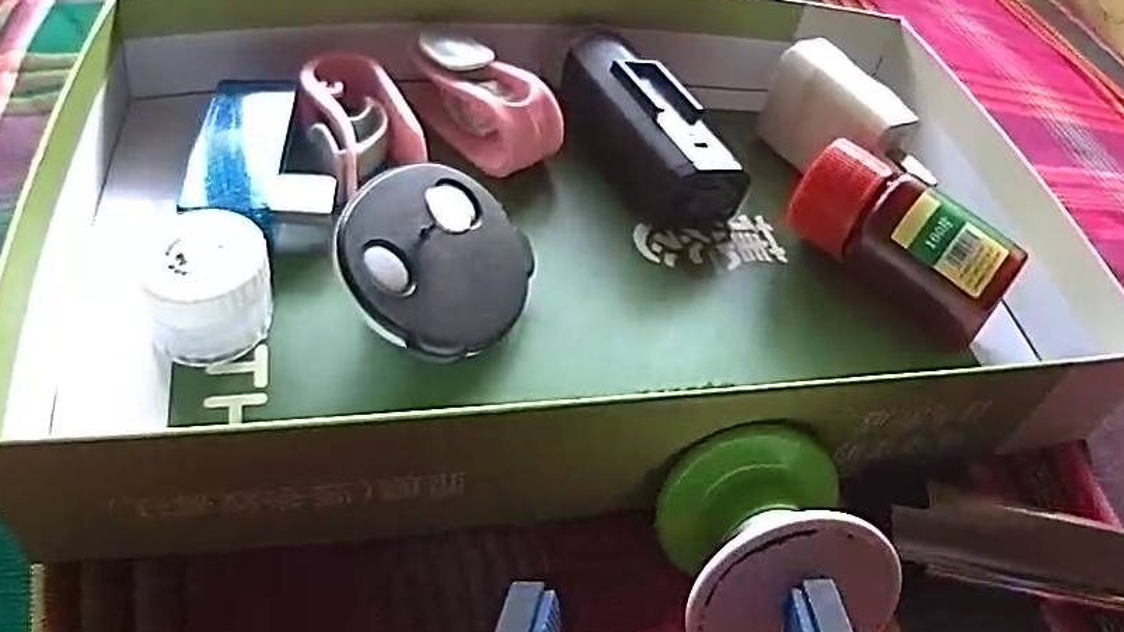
(1) Where should a robot be, left or right of the red-capped bottle at (920, 250), to pull it away from the side edge of the picture it's nearest?
A. right
B. left
Solution: B. left
(2) Suppose a fan blew on the red-capped bottle at (920, 250) from the side that faces away from the centre of the picture. Which way would it get pushed, left or right?
A. left
B. right
Solution: A. left
